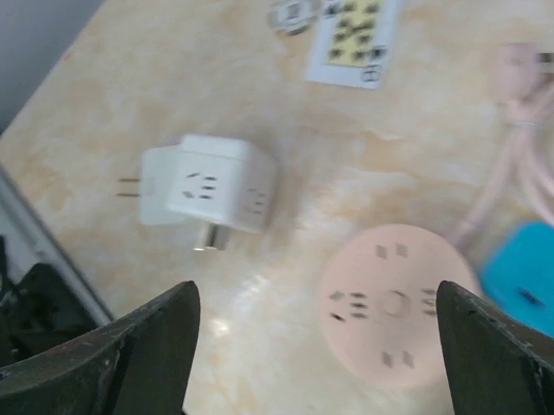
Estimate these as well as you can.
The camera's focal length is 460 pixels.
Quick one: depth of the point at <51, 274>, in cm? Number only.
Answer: 42.4
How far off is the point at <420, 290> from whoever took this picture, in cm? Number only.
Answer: 26.8
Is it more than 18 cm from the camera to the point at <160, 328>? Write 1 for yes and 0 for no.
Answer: 0
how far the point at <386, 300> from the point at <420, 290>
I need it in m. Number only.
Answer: 0.022
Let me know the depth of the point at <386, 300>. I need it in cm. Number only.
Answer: 27.5
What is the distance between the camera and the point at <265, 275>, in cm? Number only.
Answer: 34.6
